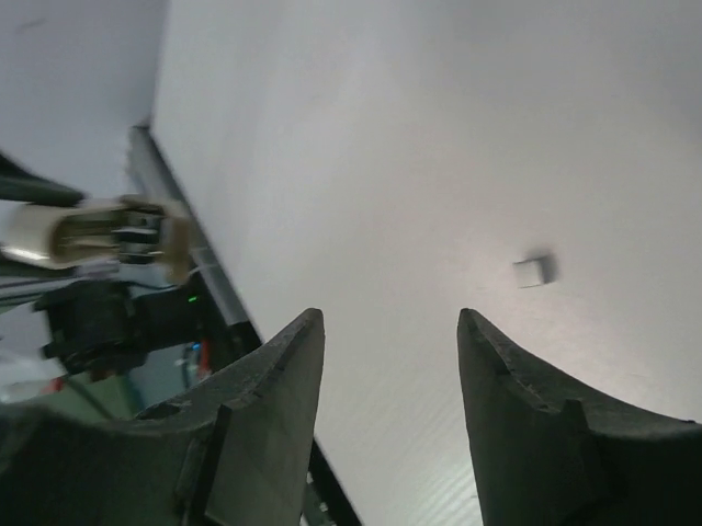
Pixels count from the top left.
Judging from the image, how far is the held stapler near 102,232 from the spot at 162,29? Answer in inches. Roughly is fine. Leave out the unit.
18

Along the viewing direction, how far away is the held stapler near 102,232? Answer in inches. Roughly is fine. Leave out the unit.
7

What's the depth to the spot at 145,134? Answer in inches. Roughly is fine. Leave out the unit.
27

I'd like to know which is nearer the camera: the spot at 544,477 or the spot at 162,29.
spot at 544,477

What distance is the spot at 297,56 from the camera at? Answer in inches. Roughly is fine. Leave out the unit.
14

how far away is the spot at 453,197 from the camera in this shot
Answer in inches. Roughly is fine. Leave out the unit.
10

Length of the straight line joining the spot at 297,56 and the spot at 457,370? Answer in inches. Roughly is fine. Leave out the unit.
10

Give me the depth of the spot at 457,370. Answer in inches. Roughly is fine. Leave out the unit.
11

